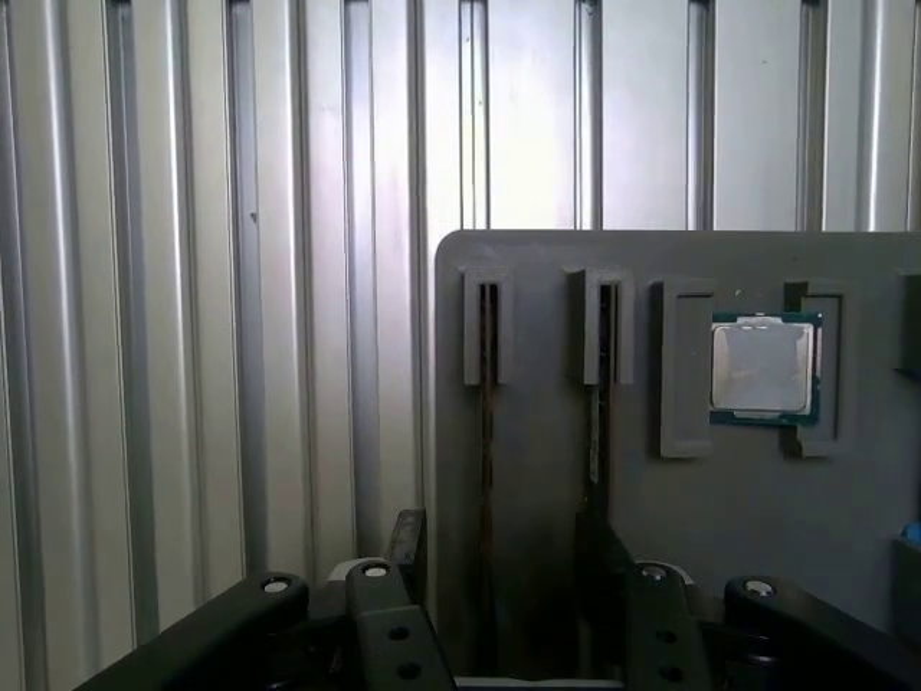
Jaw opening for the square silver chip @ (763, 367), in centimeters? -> That'd be about 3.2 cm.
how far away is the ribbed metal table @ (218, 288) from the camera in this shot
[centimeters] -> Around 19.3 cm.
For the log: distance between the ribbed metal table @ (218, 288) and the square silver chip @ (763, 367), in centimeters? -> That's roughly 18.3 cm.
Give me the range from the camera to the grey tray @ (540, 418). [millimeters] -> Looks like 191 mm.
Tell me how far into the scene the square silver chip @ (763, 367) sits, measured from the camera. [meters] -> About 0.184 m.
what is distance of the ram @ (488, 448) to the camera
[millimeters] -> The depth is 185 mm.
